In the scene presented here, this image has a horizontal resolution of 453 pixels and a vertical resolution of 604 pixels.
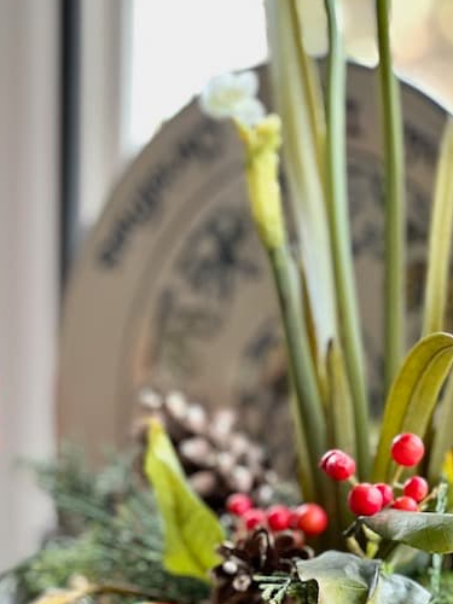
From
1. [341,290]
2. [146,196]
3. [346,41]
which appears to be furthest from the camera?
[346,41]

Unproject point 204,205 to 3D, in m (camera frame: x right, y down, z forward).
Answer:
(-0.01, -0.05, 0.79)

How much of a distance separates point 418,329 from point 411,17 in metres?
0.34

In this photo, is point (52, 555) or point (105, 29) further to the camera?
point (105, 29)

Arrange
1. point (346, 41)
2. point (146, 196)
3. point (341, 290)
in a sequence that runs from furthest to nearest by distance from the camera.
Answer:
point (346, 41), point (146, 196), point (341, 290)

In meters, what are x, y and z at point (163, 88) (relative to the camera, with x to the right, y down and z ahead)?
(-0.05, -0.16, 1.08)

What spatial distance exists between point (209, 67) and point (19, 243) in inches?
8.4

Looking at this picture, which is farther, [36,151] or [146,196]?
[36,151]

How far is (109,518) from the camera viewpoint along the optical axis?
0.64m

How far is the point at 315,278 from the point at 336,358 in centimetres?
4

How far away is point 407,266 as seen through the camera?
2.30ft

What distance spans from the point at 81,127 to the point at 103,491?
49cm

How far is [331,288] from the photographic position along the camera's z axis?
0.58 metres

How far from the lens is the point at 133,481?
2.32 ft

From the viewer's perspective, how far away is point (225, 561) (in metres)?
0.51

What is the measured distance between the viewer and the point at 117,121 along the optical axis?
1092 mm

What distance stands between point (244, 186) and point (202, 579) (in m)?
0.27

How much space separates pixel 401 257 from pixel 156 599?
167mm

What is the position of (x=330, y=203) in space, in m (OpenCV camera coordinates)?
(0.04, -0.04, 0.56)

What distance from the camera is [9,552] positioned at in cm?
120

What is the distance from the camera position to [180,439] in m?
0.67

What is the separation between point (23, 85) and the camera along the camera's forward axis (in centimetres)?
112

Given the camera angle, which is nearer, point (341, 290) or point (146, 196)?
point (341, 290)
